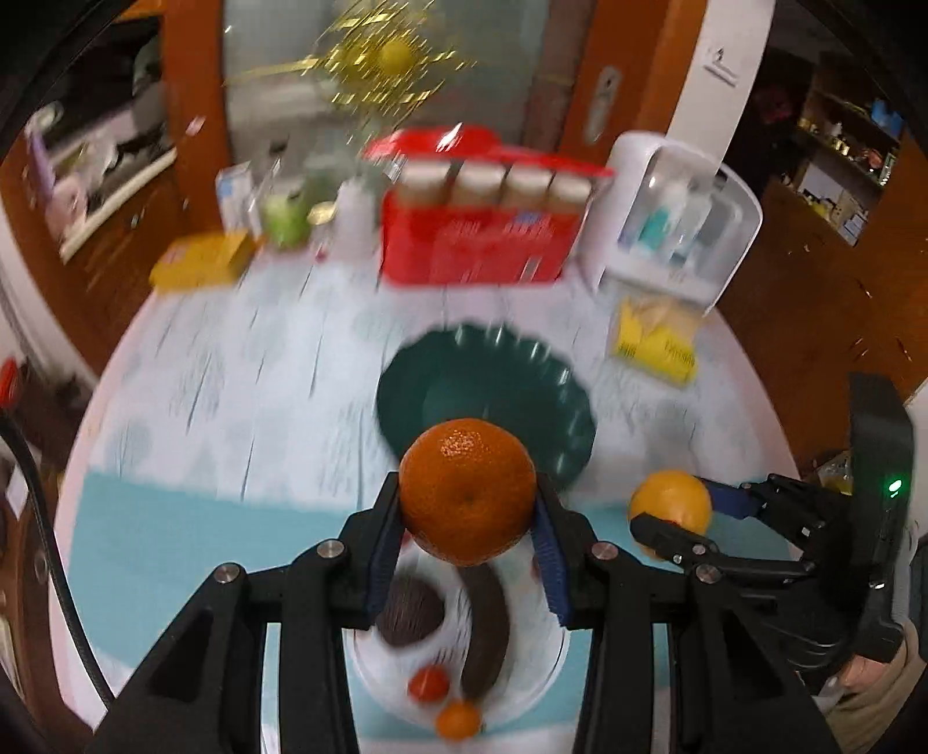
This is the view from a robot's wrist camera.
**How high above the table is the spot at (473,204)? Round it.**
15 centimeters

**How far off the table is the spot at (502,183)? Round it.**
17 centimeters

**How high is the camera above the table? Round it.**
33 centimeters

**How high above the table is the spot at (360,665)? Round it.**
0 centimeters

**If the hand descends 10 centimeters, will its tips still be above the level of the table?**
Yes

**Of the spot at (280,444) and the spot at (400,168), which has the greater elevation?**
The spot at (400,168)

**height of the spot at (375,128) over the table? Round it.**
19 centimeters

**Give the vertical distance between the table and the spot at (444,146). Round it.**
21 centimeters

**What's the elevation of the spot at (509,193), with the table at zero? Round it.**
16 centimeters

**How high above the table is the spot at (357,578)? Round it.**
25 centimeters

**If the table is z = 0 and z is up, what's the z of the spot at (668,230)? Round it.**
14 centimeters

